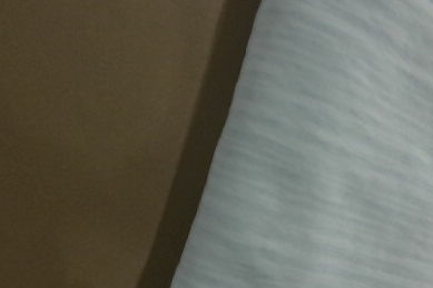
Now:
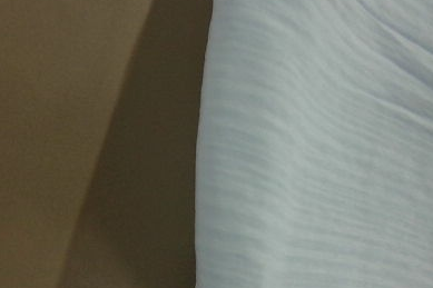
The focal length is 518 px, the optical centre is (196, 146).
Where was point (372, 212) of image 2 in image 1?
out of view
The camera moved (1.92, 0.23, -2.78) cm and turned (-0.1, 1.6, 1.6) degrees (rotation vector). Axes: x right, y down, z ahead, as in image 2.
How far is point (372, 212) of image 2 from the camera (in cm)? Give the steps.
In image 1: out of view, so can't triangulate
Depth by eye ≈ 21.4 cm
